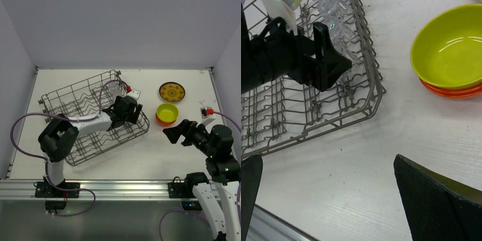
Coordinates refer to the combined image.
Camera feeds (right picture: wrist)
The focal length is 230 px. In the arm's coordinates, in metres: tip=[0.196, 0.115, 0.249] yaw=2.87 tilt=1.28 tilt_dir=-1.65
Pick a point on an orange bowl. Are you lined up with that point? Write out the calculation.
Orange bowl: at (469, 90)
Where the gripper would land if lowered vertically: (416, 178)
Gap right in the picture: about 0.091 m
Gap up in the picture: about 0.093 m
Picture right, in the arm's axes = (cos(yaw), sin(yaw)) = (cos(2.87), sin(2.87)) = (-0.963, 0.268)
Picture up, in the arm's axes = (-sin(yaw), cos(yaw)) = (-0.268, -0.963)
Move = gap right * picture right + gap up * picture up = 0.091 * (-0.963, 0.268) + 0.093 * (-0.268, -0.963) = (-0.113, -0.065) m
Target = tip + move = (0.196, 0.115) + (-0.113, -0.065) = (0.083, 0.050) m
Distance to move = sqrt((-0.113)^2 + (-0.065)^2) = 0.130 m
Lined up (within 0.02 m)? 0.130 >= 0.02, so no
